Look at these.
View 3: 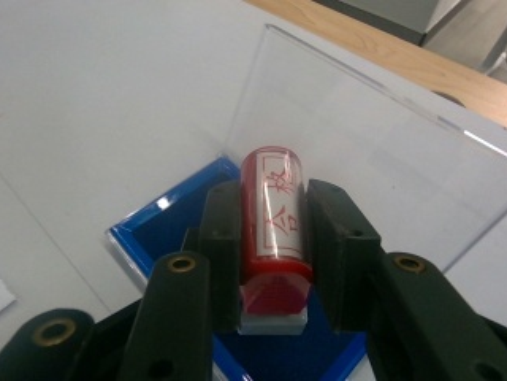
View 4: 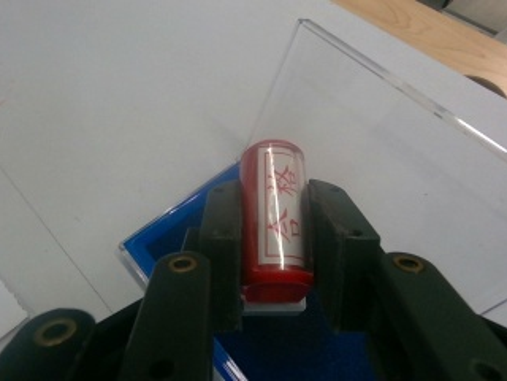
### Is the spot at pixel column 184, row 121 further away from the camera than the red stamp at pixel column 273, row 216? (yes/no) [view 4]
Yes.

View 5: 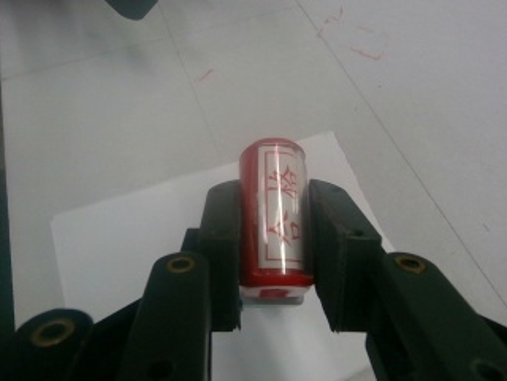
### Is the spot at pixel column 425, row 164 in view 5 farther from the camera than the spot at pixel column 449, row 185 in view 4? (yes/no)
No.

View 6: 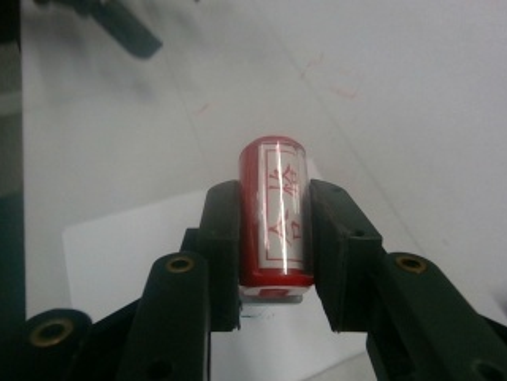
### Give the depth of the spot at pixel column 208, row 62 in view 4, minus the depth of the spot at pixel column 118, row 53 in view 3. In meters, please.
-0.045 m.

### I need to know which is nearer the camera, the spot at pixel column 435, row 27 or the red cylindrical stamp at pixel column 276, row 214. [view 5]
The red cylindrical stamp at pixel column 276, row 214.

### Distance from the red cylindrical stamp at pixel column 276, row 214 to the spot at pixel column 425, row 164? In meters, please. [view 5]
About 0.126 m.

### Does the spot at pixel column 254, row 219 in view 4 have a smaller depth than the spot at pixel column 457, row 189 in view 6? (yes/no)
Yes.

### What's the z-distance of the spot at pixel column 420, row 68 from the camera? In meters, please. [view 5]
About 0.214 m.

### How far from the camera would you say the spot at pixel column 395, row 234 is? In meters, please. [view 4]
About 0.202 m.

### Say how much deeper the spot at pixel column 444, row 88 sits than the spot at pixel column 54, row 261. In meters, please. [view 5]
About 0.054 m.

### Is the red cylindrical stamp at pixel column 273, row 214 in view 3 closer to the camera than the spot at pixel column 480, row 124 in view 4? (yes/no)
Yes.

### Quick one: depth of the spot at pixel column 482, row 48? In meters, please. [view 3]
About 1.555 m.

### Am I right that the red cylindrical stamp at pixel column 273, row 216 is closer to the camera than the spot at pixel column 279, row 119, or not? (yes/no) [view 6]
Yes.

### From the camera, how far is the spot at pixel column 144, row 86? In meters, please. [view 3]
About 0.285 m.

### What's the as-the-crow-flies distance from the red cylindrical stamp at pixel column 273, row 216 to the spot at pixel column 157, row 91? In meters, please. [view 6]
About 0.188 m.

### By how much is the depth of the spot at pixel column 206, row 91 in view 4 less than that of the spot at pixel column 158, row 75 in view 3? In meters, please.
0.044 m.

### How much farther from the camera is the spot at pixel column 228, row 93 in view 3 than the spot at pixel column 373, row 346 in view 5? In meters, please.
0.213 m.

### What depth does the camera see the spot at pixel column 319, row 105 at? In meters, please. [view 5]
About 0.199 m.

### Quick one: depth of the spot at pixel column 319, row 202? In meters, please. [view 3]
About 0.088 m.

